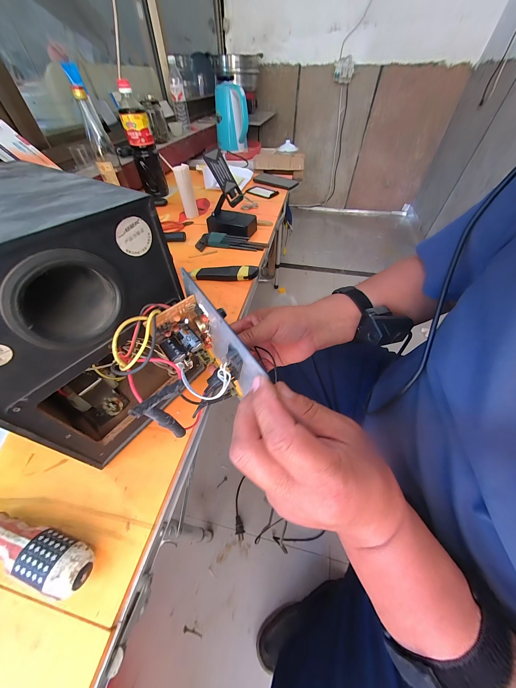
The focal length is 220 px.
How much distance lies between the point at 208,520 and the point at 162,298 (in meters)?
0.69

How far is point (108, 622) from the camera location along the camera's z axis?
6.89 inches

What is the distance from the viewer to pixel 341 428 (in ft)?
0.52

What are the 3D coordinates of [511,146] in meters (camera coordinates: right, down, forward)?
(0.964, -0.750, 0.850)

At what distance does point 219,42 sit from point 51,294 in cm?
244.0

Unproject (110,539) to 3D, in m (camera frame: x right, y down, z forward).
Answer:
(-0.137, 0.181, 0.207)

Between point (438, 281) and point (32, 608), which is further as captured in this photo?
point (438, 281)

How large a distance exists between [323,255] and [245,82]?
1051 millimetres

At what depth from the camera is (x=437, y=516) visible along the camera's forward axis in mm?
190

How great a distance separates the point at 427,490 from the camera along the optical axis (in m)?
0.20

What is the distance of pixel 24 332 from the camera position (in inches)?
5.39

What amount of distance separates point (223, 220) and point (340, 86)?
1.48m

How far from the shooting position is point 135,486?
0.774 feet

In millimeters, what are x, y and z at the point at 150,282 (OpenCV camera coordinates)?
(-94, -54, 195)

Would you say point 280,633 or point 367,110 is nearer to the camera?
point 280,633

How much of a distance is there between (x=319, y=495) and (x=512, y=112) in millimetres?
1434

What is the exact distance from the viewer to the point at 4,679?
15.8 cm

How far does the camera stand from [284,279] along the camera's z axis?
55.47 inches

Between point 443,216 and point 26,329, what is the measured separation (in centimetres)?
189.9

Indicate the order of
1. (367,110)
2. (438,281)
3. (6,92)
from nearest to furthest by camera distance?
(438,281) → (6,92) → (367,110)

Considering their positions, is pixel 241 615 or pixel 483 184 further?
pixel 483 184

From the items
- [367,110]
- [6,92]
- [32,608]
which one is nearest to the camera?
[32,608]

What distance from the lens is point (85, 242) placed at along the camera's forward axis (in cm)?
14.4
